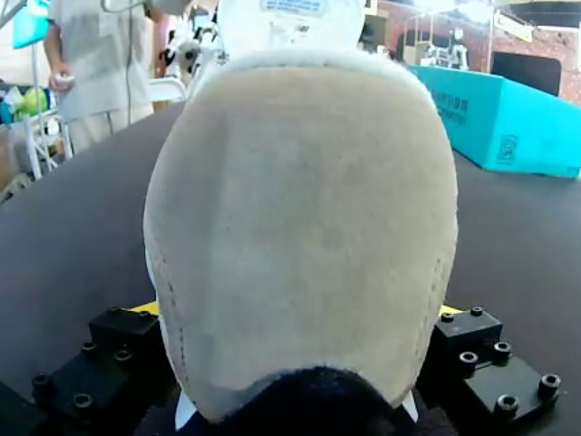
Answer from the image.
From where the picture was taken, point (120,326) is about 69 millimeters away.
As for point (102,110) and point (54,165), the farther away is point (54,165).
Of the two, point (490,19) and point (356,155), the one nearest the camera is point (356,155).
In camera coordinates, point (475,90) has a depth of 345 millimeters.
By my estimate, point (179,22) is 3499 millimeters from the camera.
